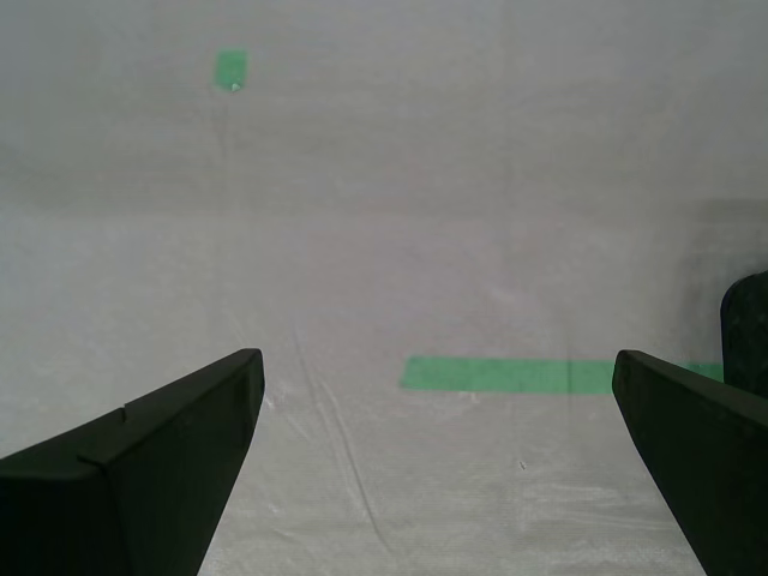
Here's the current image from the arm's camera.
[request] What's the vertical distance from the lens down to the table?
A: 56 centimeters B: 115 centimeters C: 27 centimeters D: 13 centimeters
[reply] C
